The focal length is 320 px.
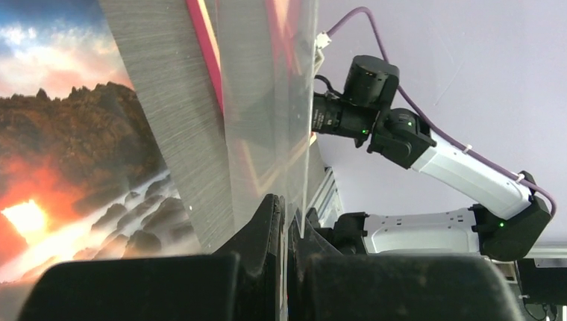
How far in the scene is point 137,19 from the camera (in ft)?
1.238

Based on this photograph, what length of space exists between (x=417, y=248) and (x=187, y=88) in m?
0.476

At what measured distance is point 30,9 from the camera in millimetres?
273

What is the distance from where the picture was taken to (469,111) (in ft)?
2.541

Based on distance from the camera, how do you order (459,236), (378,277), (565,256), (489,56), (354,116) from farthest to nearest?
(565,256)
(489,56)
(459,236)
(354,116)
(378,277)

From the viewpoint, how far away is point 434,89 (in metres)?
0.784

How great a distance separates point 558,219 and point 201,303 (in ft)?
3.449

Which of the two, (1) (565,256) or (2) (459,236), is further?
(1) (565,256)

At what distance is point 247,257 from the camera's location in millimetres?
80

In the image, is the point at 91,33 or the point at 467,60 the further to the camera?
the point at 467,60

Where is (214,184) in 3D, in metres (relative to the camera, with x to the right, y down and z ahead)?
(-0.099, 0.034, 0.468)

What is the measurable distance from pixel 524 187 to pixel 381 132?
0.803 feet

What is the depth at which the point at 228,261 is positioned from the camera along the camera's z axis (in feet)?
0.117

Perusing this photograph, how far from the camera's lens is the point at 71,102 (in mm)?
292

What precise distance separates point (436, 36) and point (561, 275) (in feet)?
2.447

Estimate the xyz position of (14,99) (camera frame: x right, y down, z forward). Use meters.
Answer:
(-0.209, -0.047, 0.254)

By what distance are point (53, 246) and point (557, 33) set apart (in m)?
0.927

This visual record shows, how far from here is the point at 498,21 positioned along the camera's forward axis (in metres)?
0.689

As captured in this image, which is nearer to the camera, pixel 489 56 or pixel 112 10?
pixel 112 10

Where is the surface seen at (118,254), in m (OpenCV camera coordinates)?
(-0.160, 0.092, 0.315)

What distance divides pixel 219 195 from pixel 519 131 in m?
0.726

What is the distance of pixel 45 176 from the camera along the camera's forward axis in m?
0.266

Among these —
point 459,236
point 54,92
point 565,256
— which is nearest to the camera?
point 54,92
